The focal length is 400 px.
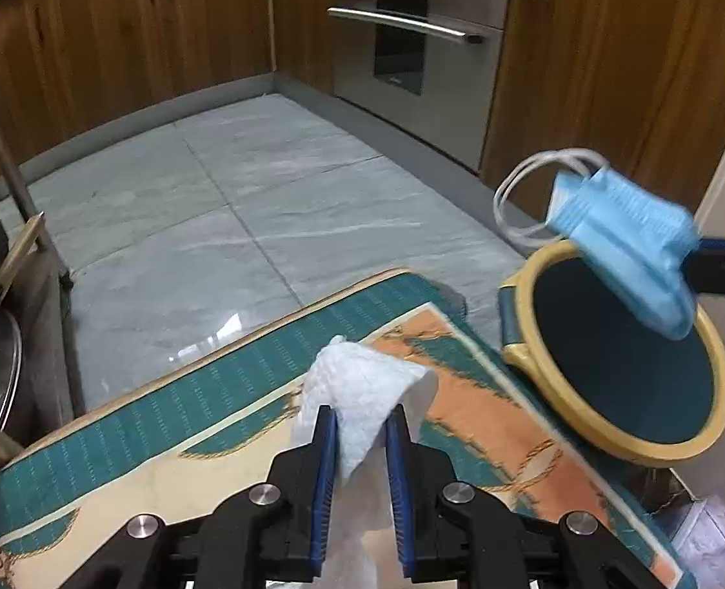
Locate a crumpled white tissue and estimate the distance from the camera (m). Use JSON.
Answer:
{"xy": [363, 389], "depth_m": 0.118}

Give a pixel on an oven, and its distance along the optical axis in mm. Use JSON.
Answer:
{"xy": [414, 16], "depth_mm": 708}

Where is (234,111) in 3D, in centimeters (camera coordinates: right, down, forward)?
(-47.4, -69.2, 132.8)

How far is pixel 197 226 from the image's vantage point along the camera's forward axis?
2.709ft

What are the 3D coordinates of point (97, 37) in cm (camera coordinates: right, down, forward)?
(-87.9, -89.0, 90.4)

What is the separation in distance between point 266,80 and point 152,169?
65.9 centimetres

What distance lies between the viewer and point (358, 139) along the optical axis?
1.12 meters

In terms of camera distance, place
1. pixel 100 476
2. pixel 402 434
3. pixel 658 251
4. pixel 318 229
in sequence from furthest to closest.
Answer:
1. pixel 318 229
2. pixel 100 476
3. pixel 658 251
4. pixel 402 434

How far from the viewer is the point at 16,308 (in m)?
0.49

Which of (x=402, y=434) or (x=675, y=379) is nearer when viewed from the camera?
(x=402, y=434)

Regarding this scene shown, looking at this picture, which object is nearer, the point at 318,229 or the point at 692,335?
the point at 692,335

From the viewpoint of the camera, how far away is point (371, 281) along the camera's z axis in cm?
37.4

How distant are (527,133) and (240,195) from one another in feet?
2.13

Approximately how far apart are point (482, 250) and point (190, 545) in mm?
786

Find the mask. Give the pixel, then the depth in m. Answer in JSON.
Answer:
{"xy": [625, 235], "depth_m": 0.136}

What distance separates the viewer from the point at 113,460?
23.9 cm

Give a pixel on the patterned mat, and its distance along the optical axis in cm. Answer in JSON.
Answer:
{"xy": [206, 417], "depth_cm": 27.3}

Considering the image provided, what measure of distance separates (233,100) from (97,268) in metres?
0.97

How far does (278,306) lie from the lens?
0.66 metres

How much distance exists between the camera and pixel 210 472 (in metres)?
0.24

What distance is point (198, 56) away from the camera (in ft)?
3.88
